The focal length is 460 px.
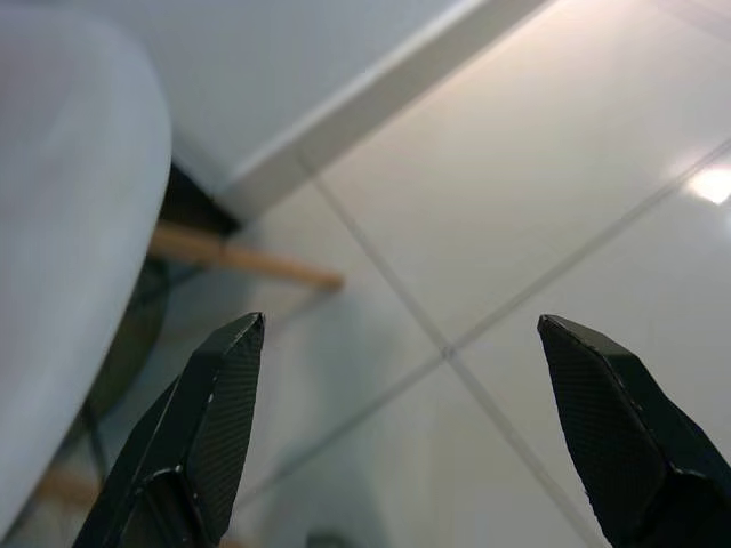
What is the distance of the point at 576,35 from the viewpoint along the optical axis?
32.25 inches

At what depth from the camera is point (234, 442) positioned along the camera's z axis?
3.30 inches

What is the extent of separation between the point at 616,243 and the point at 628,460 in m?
0.64

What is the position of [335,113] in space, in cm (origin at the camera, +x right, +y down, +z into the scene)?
(-5.5, -27.6, 82.4)

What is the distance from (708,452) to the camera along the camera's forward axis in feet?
0.22

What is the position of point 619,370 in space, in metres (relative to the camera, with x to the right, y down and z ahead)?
(0.044, 0.018, 0.080)

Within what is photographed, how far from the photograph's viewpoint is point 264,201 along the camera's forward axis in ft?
2.82

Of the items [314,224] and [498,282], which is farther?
[314,224]

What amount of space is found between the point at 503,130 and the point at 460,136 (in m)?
0.07

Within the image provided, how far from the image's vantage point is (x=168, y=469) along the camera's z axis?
2.55 inches

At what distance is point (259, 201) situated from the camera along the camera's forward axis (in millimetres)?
856

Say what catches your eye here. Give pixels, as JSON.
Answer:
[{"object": "glossy tiled floor", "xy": [538, 194]}]

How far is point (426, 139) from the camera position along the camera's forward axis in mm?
809

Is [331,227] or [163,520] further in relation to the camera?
[331,227]

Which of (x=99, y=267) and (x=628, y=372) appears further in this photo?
(x=99, y=267)

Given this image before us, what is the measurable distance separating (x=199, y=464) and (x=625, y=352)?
0.08m

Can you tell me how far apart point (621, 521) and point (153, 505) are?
0.07 m

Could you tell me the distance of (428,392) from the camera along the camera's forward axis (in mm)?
623
